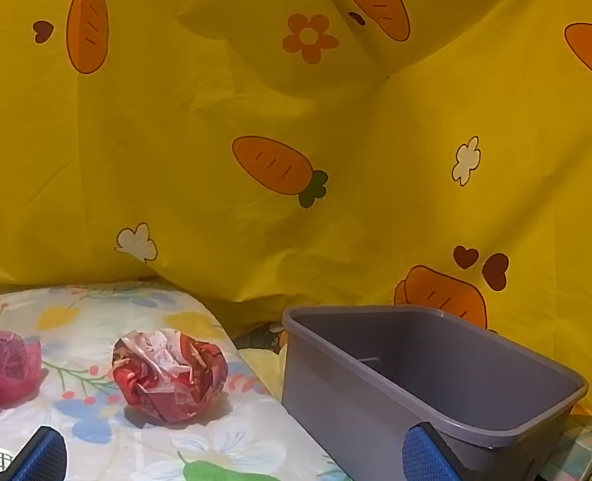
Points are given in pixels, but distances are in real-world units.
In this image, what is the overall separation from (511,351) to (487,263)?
16.9 centimetres

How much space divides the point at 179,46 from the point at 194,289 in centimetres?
39.0

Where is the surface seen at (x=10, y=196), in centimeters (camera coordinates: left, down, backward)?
(37.9, -7.8, -45.9)

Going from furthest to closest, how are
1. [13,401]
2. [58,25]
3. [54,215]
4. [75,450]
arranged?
1. [54,215]
2. [58,25]
3. [13,401]
4. [75,450]

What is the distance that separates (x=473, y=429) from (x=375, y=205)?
523 millimetres

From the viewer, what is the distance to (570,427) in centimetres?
34.8

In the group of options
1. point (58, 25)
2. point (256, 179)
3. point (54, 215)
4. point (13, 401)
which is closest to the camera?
point (13, 401)

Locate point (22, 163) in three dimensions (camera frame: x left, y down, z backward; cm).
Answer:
(35.0, -11.9, -44.7)

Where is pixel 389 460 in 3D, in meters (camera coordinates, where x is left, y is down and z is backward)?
(-0.066, 0.139, -0.235)

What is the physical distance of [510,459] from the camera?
213 millimetres

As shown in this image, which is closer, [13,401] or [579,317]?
[13,401]

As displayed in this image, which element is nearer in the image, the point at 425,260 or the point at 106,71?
the point at 106,71

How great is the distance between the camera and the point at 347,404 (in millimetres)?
273

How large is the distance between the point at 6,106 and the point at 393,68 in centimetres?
58.4

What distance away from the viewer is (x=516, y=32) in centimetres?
44.0

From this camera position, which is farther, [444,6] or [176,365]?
[444,6]

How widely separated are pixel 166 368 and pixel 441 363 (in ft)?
1.049

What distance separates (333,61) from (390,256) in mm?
327

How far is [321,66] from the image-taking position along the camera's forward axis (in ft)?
2.027

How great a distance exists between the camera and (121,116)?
495mm

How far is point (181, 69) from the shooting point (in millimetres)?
582

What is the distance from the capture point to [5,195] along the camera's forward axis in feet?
1.506

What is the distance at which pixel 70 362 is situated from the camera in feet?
1.217
